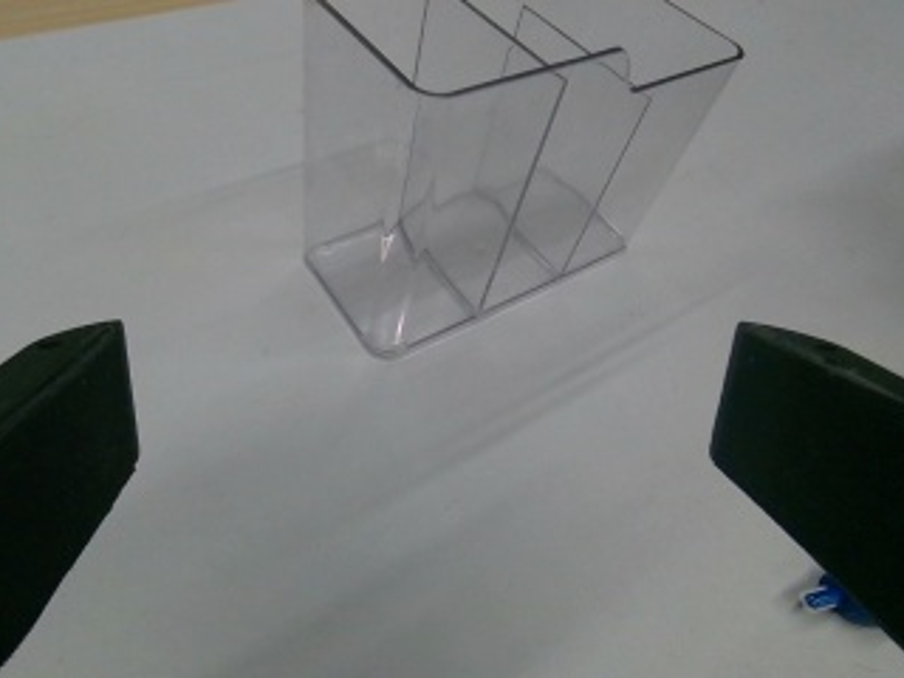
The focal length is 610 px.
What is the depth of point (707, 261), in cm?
25.9
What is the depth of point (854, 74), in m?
0.377
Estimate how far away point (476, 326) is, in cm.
22.5
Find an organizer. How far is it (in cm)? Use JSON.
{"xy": [507, 114], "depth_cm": 14.6}
